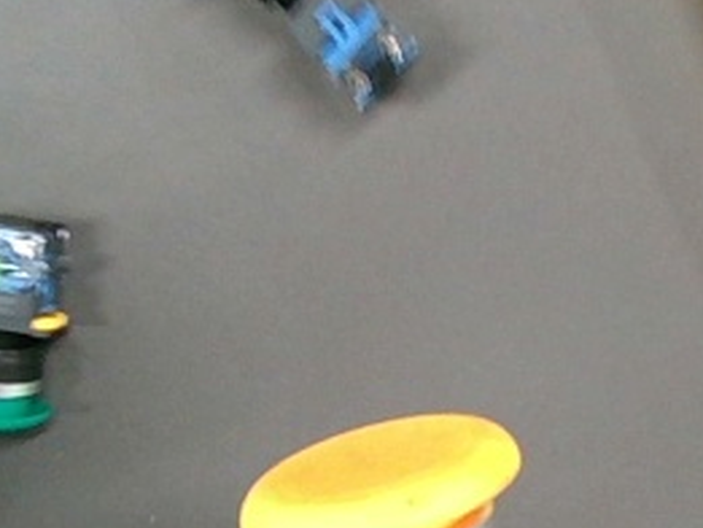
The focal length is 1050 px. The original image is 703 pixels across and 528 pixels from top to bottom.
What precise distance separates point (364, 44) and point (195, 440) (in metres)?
0.177

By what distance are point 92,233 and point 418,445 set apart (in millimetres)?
297

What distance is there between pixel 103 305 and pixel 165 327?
0.083 feet

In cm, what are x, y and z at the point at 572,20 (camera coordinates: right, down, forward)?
(8.5, -9.3, 39.6)

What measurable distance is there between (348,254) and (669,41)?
5.89 inches

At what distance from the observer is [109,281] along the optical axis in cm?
42.8

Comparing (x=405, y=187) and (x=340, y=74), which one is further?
(x=405, y=187)

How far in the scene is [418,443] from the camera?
152 mm

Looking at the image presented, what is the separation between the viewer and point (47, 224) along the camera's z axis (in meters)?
0.420

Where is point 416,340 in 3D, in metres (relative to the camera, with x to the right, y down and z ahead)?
(0.027, 0.031, 0.424)

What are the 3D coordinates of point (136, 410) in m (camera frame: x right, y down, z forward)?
(-0.086, 0.060, 0.438)

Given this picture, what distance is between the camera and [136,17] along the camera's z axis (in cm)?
40.9

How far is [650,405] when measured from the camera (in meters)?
0.422

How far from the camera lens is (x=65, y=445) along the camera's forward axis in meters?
0.442

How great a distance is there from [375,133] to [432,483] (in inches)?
11.23

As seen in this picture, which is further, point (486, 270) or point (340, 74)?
point (486, 270)

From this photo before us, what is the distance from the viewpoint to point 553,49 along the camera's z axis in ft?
1.308

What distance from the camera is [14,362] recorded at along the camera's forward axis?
0.408 m

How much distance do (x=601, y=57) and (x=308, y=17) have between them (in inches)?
4.47

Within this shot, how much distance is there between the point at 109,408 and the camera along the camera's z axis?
1.437ft
